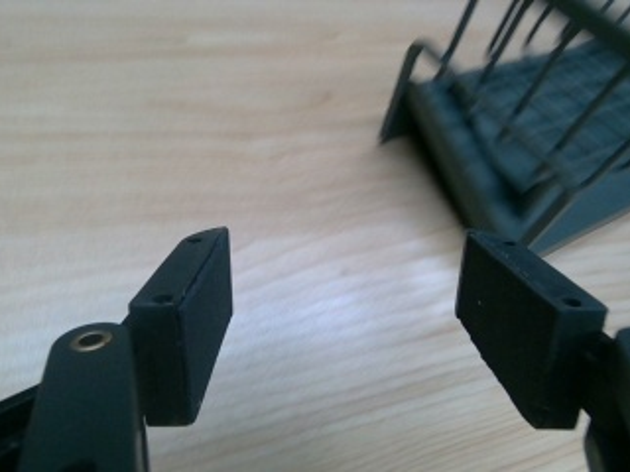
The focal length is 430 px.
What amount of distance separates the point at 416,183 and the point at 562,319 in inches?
6.17

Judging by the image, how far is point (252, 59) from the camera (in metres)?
0.257

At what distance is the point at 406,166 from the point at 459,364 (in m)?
0.105

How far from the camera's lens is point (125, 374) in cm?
6.0

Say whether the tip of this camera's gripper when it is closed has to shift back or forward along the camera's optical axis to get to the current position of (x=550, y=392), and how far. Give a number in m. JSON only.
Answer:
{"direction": "back", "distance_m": 0.039}

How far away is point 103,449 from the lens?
0.048m

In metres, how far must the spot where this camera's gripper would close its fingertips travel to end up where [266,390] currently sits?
0.065

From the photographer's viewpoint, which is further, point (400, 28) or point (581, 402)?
point (400, 28)

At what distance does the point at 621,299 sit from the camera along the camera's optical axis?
0.199 meters

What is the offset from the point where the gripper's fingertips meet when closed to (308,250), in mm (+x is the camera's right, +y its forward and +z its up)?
(-10, 73, 1)

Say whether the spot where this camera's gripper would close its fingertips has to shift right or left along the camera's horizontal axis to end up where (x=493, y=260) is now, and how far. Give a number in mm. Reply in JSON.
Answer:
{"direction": "right", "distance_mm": 30}

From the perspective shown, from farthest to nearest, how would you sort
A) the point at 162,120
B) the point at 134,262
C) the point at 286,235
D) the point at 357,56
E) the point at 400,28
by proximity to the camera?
the point at 400,28
the point at 357,56
the point at 162,120
the point at 286,235
the point at 134,262

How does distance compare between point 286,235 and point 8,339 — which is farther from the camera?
point 286,235

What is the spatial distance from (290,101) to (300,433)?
6.78 inches

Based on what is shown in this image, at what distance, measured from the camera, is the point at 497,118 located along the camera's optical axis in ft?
0.644

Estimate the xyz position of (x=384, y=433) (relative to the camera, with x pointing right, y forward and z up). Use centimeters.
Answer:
(2.5, 15.1, -7.0)

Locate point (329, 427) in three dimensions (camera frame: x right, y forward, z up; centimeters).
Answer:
(0.5, 14.8, -6.7)

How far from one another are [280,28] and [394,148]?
121mm

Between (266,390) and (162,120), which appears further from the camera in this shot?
(162,120)

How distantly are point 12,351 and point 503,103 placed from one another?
0.761 ft

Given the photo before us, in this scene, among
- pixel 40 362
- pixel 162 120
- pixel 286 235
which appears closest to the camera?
pixel 40 362

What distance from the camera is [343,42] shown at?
28.5cm

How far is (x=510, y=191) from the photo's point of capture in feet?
0.617

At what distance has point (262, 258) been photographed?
0.593 feet

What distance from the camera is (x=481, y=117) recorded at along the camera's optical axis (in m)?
0.201

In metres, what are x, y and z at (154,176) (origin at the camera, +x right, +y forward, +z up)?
(-0.074, 0.194, 0.028)

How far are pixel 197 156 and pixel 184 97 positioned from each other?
0.044 m
